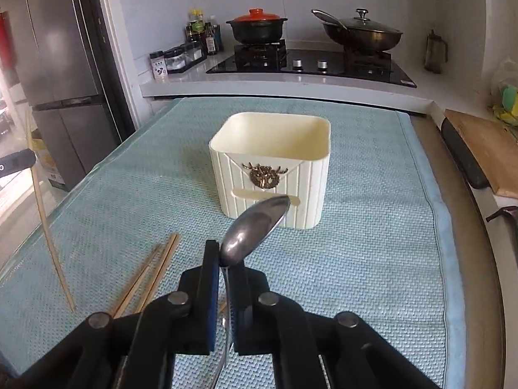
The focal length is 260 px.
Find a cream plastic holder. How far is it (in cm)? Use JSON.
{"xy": [272, 160], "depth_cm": 30.8}
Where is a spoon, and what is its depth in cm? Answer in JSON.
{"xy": [321, 15], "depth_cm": 58.3}
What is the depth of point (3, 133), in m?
3.12
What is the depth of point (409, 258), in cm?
28.6
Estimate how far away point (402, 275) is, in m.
0.27
